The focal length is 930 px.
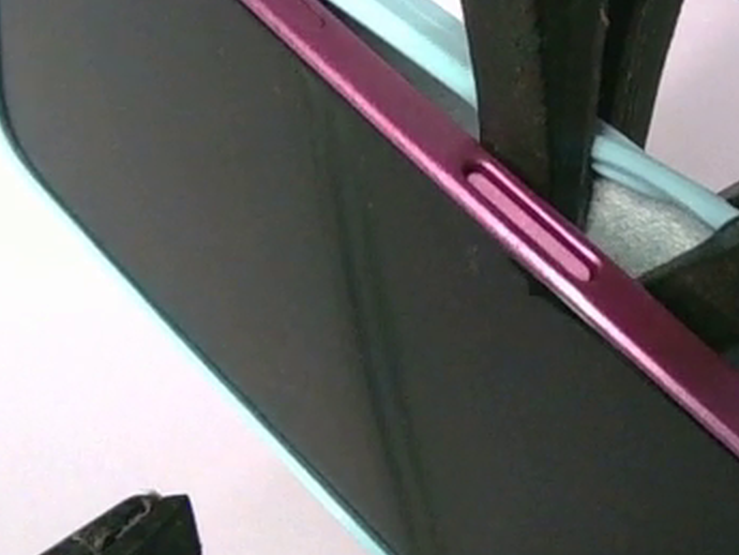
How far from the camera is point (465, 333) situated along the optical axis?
0.338 feet

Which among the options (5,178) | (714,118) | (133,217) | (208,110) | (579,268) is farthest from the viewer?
(714,118)

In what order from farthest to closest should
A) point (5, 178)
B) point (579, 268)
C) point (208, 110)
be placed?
point (5, 178)
point (208, 110)
point (579, 268)

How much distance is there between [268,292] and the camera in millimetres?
129

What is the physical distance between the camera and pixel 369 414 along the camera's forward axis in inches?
4.96

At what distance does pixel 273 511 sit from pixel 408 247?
0.373m

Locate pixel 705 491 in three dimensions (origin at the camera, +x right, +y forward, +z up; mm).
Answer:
(33, 88, -21)

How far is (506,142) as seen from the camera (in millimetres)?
95

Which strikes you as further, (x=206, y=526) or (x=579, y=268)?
(x=206, y=526)

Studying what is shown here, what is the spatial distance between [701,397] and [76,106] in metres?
0.101

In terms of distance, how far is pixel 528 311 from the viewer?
94 mm

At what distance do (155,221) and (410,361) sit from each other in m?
0.050

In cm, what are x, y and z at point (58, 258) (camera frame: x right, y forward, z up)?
(-12.6, 40.6, 0.9)

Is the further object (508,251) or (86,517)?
(86,517)

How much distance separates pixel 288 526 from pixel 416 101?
0.387 metres

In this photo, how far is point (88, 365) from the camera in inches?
16.59

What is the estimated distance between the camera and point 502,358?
0.101 meters

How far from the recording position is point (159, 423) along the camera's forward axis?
0.434 meters

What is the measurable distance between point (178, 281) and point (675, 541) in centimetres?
8.4

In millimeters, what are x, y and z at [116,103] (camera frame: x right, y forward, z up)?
(-34, 133, 24)

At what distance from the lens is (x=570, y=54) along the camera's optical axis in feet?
0.280

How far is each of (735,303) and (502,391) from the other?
0.094 feet

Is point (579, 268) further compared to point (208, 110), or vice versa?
point (208, 110)
